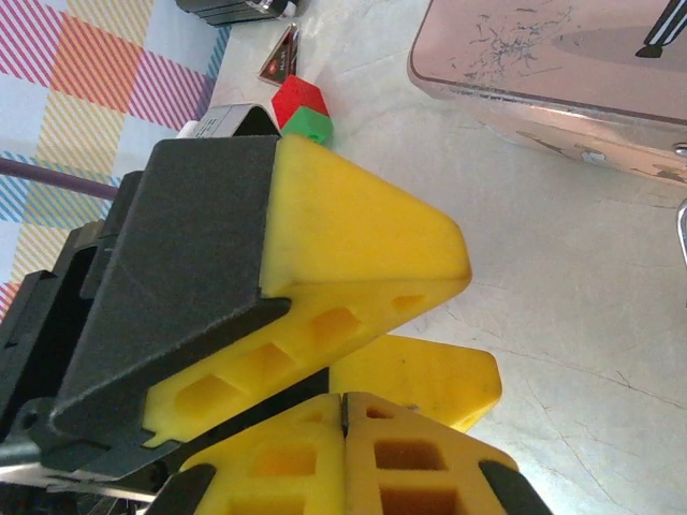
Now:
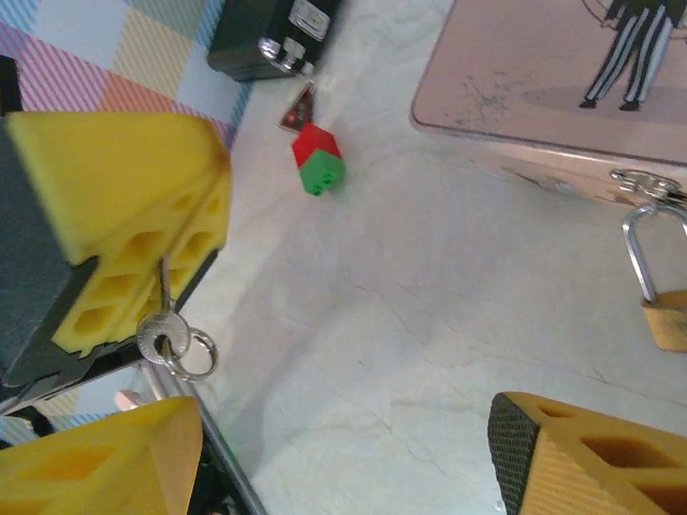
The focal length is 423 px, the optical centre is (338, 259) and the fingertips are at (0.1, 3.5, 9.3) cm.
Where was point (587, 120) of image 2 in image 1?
[646, 74]
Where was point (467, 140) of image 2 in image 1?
[480, 99]
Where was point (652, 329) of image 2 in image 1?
out of view
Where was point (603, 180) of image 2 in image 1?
[655, 153]
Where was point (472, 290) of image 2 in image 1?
[477, 274]
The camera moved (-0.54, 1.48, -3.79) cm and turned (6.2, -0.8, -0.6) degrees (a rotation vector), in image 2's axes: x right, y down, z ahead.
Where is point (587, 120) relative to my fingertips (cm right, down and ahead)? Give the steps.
Match in image 1: (646, 74)
Lens distortion: small
Without the rotation = (646, 74) rotated by (-6.2, 0.8, 0.6) degrees = (644, 128)
Disparity in x = 644 - 587 = 57 px
Pixels from centre = 644 - 338 = 306 px
Depth = (focal length * move right - pixels from centre * move ahead) / disparity = (423 * (-0.54) - 306 * (-3.79)) / 57 = (-228.42 - (-1159.74)) / 57 = 931.32 / 57 = 16.3 cm
Right of the camera = (x - centre x) * depth / focal length = (587 - 338) * 16.3 / 423 = 9.6 cm
Down from the camera = (y - centre y) * depth / focal length = (120 - 259) * 16.3 / 423 = -5.4 cm
From the fingertips = (right, down, depth) - fingertips = (9.6, -5.4, 16.3) - (0.1, 3.5, 9.3) = (9.5, -8.9, 7.0) cm
Would closing now pinch that exact spot? no
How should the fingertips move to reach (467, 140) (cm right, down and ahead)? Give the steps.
Match in image 1: (480, 99)
Lens distortion: small
Without the rotation = (480, 99) rotated by (-6.2, 0.8, 0.6) degrees = (483, 150)
Disparity in x = 483 - 467 = 16 px
Pixels from centre = 483 - 338 = 145 px
Depth = (focal length * move right - pixels from centre * move ahead) / disparity = (423 * (-0.54) - 145 * (-3.79)) / 16 = (-228.42 - (-549.55)) / 16 = 321.13 / 16 = 20.1 cm
Right of the camera = (x - centre x) * depth / focal length = (467 - 338) * 20.1 / 423 = 6.1 cm
Down from the camera = (y - centre y) * depth / focal length = (140 - 259) * 20.1 / 423 = -5.7 cm
From the fingertips = (right, down, depth) - fingertips = (6.1, -5.7, 20.1) - (0.1, 3.5, 9.3) = (6.0, -9.2, 10.8) cm
Would closing now pinch that exact spot? no
